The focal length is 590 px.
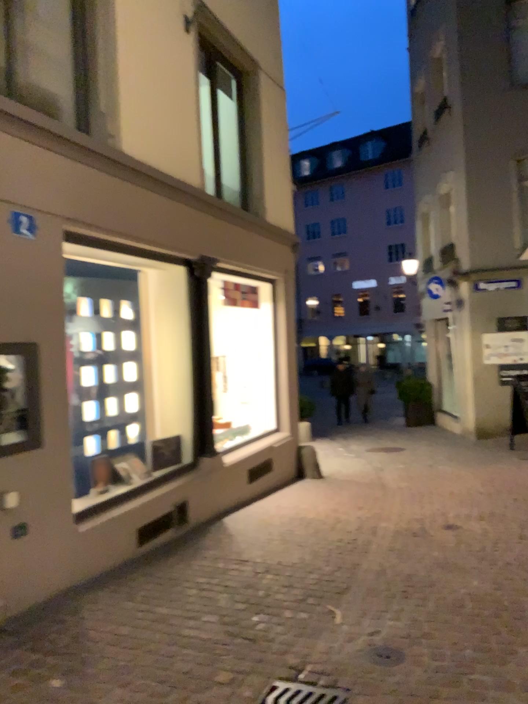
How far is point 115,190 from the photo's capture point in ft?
14.4

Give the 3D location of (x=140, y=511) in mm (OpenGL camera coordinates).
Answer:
(-967, -1319, -4633)

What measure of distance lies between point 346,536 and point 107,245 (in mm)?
3088

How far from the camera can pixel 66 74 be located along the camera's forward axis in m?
4.31

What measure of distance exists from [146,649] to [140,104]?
3.91 meters

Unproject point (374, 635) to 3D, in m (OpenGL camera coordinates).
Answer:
(0.59, -1.55, -3.13)

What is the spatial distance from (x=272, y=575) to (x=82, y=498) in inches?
64.2

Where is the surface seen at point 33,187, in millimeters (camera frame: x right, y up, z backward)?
(-1407, 963, -3594)

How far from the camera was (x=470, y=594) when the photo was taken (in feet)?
11.9

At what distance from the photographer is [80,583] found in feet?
12.8

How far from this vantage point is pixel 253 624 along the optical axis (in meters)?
3.29

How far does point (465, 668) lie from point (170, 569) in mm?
2162

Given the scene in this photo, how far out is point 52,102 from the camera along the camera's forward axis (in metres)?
4.19

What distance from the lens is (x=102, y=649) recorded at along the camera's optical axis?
302 centimetres

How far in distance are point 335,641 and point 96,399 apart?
2.74 meters

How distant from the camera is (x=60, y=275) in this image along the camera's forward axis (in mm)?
3811

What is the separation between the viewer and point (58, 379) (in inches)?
148
